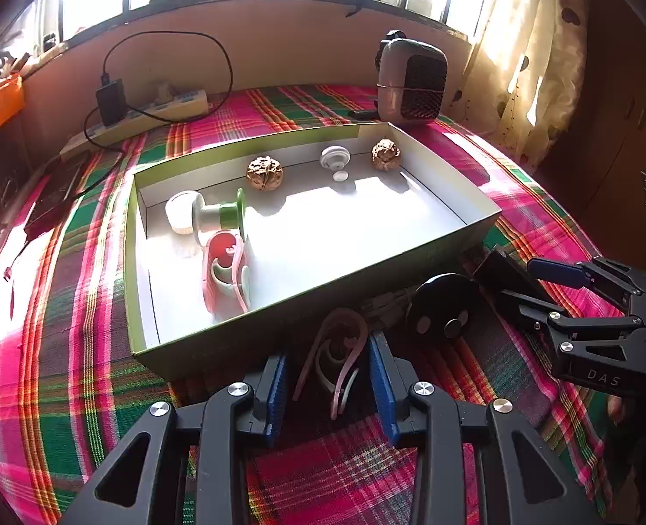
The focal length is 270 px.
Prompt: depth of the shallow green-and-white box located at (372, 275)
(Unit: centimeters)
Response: Approx. 12.3 cm

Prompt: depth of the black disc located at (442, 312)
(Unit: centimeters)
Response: Approx. 12.4 cm

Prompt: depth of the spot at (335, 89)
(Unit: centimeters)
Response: Approx. 44.3 cm

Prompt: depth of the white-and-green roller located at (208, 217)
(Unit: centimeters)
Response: Approx. 14.3 cm

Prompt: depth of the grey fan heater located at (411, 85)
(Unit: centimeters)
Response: Approx. 27.5 cm

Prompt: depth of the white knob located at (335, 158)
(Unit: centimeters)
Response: Approx. 21.2 cm

